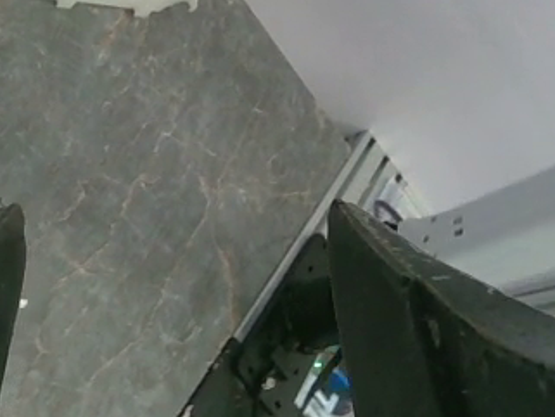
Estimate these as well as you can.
[request] Estimate the camera's range to the spot at pixel [132, 108]. Give it in cm.
[reply] Estimated at 60.5 centimeters.
[request] In this picture, how far from the camera is the spot at pixel [427, 286], in cm?
[reply] That's 10.1 centimeters.
[request] Tell me if the spot at pixel [519, 250] is farther away than the spot at pixel [109, 186].
[reply] no
[request] Which is more close to camera, the spot at pixel [370, 355] or the spot at pixel [229, 123]?
[reply] The spot at pixel [370, 355] is closer to the camera.
[request] What is the distance between the camera and the spot at pixel [236, 293], in cm?
[reply] I'd estimate 63.2 centimeters.
[request] Tell me the distance between the spot at pixel [519, 250] and the spot at pixel [229, 123]. Give it in cm.
[reply] ~32.0 centimeters
